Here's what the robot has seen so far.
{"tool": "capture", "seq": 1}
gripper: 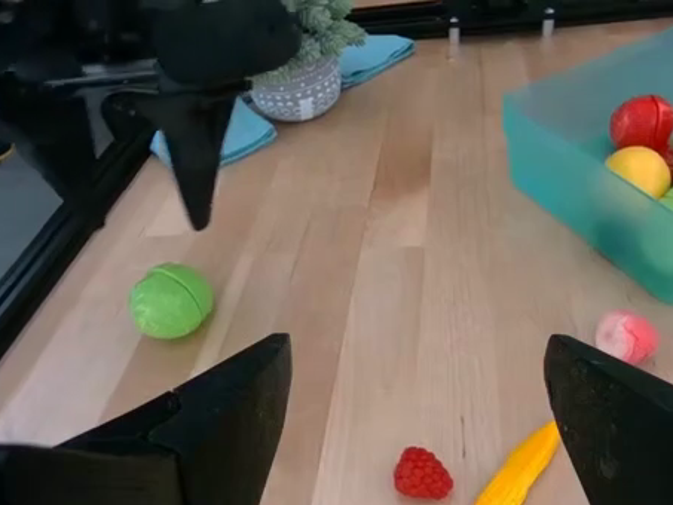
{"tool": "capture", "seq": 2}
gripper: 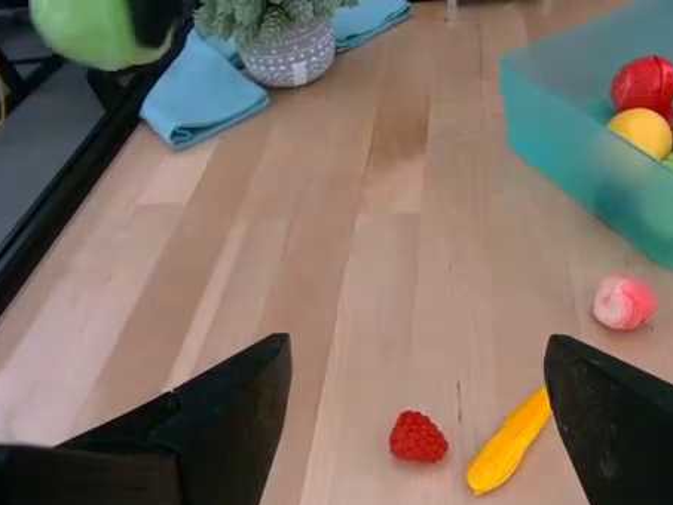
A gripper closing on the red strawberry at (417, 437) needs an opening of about 2.5 cm.
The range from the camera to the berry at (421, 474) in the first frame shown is 22.1 cm.
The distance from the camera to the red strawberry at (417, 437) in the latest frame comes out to 22.1 cm.
